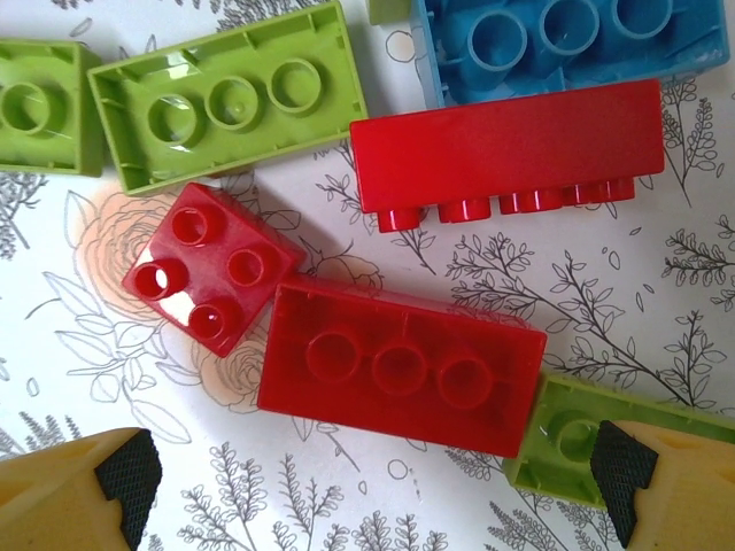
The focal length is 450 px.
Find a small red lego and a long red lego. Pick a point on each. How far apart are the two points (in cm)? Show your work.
Small red lego: at (213, 266), depth ≈ 10.9 cm
Long red lego: at (400, 366), depth ≈ 10.6 cm
Difference in the image plane ≈ 5.1 cm
Depth difference = 10.9 − 10.6 = 0.3 cm
Distance = √(difference in the image plane² + depth difference²) = √(5.1² + 0.3²) = 5.1 cm
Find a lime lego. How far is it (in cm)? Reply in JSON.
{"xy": [231, 103], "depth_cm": 11.5}
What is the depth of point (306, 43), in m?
0.11
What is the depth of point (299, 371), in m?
0.11
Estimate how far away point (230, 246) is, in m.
0.11
